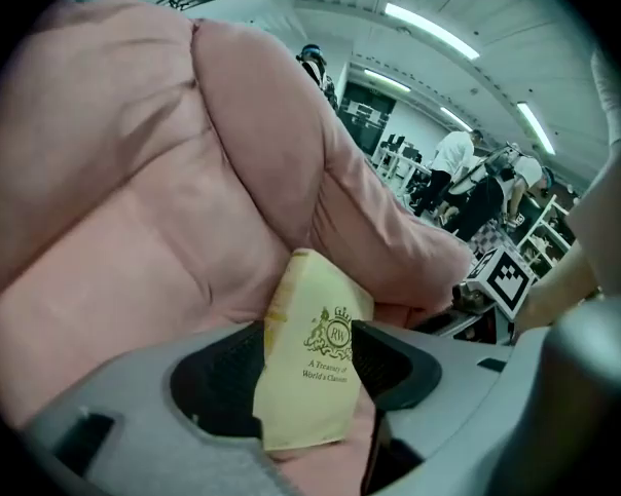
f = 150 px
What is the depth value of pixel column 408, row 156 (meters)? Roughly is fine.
Its depth is about 2.7 m.
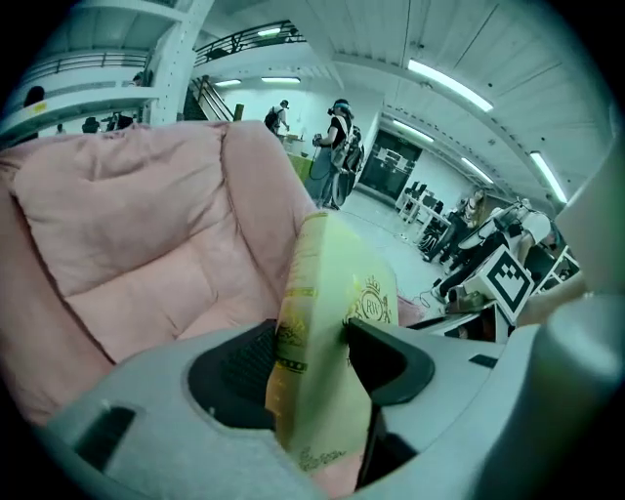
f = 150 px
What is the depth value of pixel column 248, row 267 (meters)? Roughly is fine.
Its depth is about 0.3 m.
